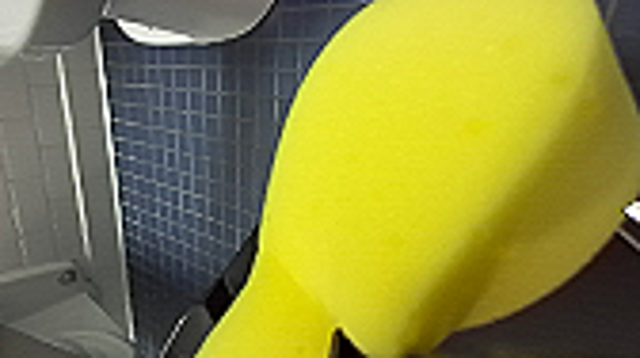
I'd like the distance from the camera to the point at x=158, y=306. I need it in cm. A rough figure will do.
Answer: 106
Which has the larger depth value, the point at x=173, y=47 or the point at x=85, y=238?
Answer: point at x=85, y=238
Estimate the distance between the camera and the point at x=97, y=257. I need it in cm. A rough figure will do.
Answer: 105
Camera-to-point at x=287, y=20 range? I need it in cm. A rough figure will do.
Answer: 59
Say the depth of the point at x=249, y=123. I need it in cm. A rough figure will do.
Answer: 69
